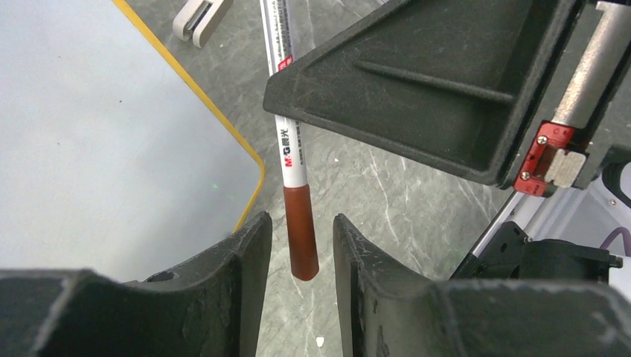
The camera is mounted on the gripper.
Input: What's the length of the vector from the surface at [193, 335] to the surface at [296, 288]? Write numbers in words.
Output: thirty-three centimetres
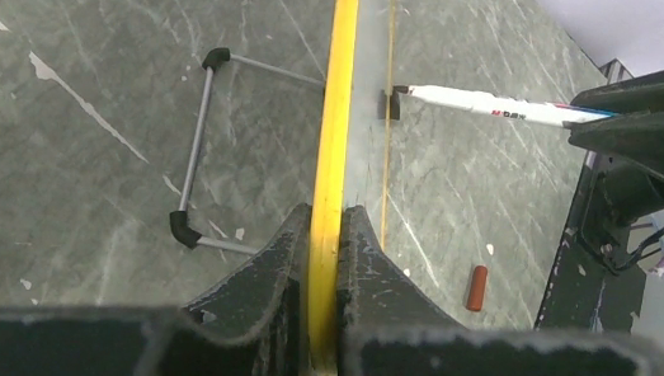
Input: What's the length of the vector from the surface at [657, 112] to the surface at [433, 141]? Write numbers in words.
Output: thirty-one centimetres
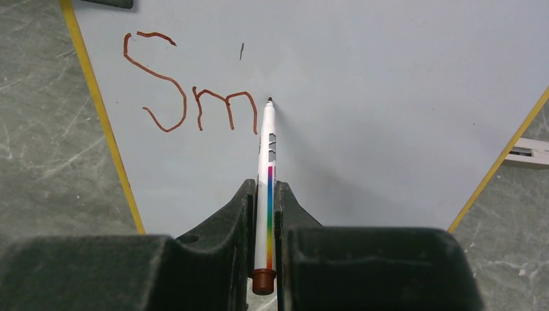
Input: What's the length of the vector from the surface at [437, 162] to the surface at [322, 168]? Write numbers in words.
Output: eleven centimetres
